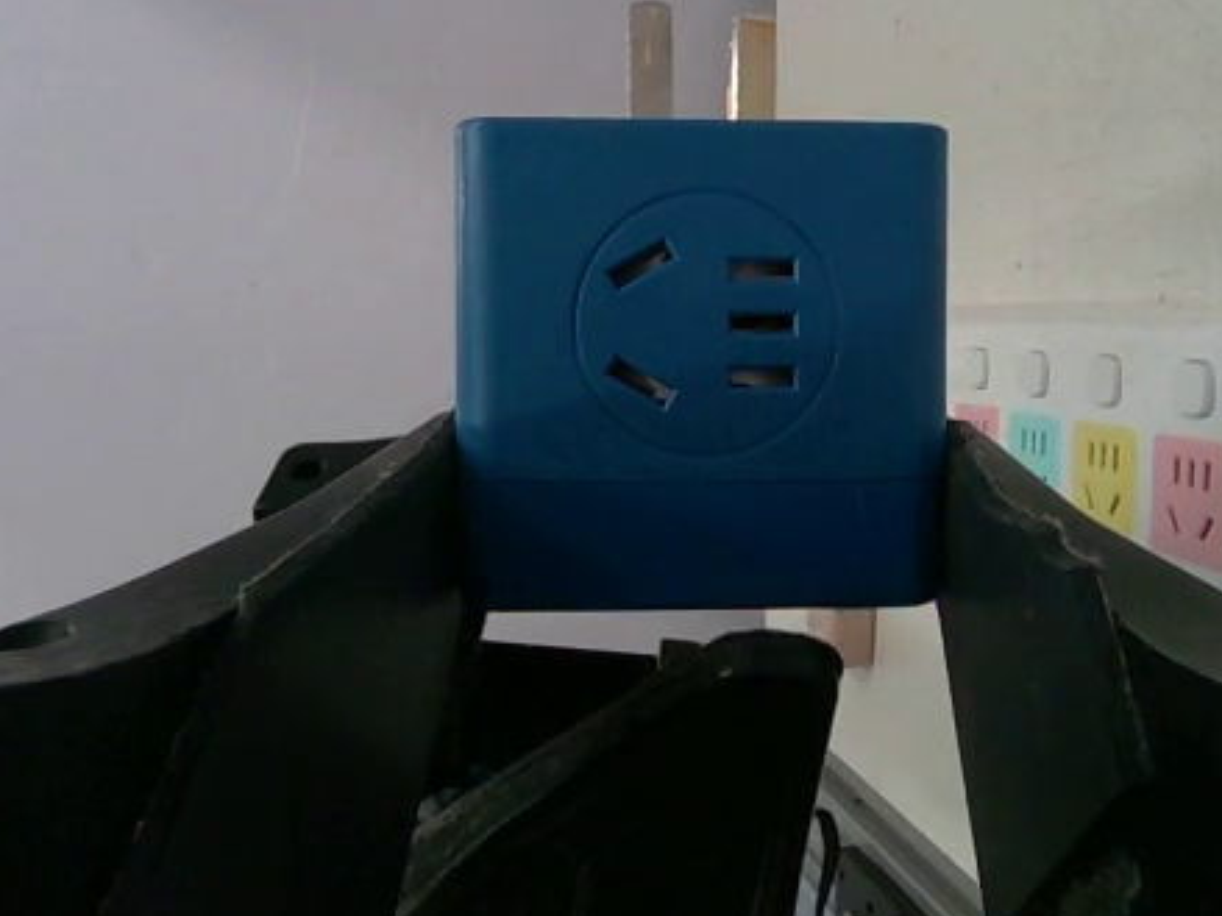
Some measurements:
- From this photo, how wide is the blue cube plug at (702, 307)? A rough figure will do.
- 6 cm.
